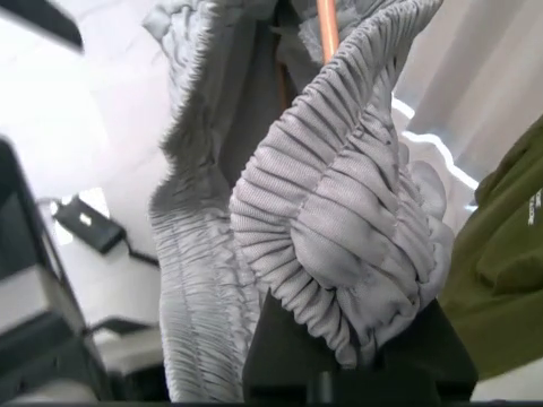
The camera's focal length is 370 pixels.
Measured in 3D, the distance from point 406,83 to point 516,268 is 50.7 inches.
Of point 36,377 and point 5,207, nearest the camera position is point 36,377.
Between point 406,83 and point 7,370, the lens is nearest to point 7,370.
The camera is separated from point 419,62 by 55.6 inches.
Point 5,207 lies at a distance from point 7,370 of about 6.9 inches.
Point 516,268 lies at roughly 16.0 inches from the camera.
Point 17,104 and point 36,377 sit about 54.4 inches from each other.
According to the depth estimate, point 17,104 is 56.0 inches from the camera.
